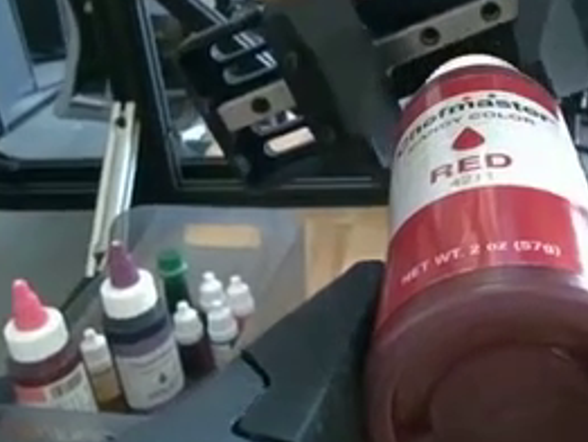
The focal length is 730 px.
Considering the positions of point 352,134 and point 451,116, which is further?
point 352,134

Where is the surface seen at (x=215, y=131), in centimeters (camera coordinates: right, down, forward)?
(-2.5, -3.0, 25.3)

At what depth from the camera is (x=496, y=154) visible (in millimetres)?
101

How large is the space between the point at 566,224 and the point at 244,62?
7.12 inches

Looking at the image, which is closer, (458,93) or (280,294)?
(458,93)

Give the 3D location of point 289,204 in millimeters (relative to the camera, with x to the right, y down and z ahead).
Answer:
(-1, -17, 702)

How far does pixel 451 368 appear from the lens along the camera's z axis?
79mm

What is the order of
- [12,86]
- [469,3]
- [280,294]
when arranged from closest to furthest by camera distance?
[469,3], [280,294], [12,86]

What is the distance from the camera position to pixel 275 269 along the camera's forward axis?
0.467 metres

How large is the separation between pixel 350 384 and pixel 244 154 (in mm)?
186

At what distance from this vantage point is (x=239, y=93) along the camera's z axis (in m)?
0.250

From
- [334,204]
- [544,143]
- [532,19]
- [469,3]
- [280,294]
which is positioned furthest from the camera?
[334,204]

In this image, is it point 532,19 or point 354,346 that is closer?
point 354,346

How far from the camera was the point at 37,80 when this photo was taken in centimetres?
389.7

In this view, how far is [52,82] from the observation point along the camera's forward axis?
12.886 ft

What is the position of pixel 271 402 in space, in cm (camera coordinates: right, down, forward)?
(-0.2, 1.6, 6.8)

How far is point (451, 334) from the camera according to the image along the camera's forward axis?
77 millimetres

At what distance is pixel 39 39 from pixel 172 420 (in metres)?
4.122

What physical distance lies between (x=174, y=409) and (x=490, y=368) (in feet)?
0.107

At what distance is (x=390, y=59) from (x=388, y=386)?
16.4 cm

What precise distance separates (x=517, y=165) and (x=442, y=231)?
0.73 inches

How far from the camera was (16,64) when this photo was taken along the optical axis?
12.239ft

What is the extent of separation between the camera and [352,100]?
0.585ft
